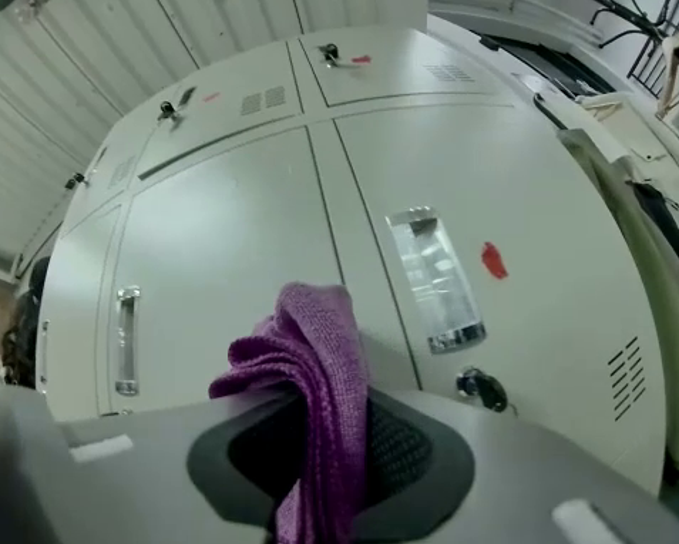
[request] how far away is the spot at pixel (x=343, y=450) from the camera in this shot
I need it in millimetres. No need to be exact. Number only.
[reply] 74
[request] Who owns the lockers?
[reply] Can't tell from the photo.
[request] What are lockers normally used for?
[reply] They are used for storing belongings securely.
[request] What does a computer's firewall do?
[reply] It monitors network traffic and blocks connections that its rules don't allow.
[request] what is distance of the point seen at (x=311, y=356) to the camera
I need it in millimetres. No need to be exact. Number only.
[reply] 86
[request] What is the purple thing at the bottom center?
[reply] It is a purple cloth held by the gripper.
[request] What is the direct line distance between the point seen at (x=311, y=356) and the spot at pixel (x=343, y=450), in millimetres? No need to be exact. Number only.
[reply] 43
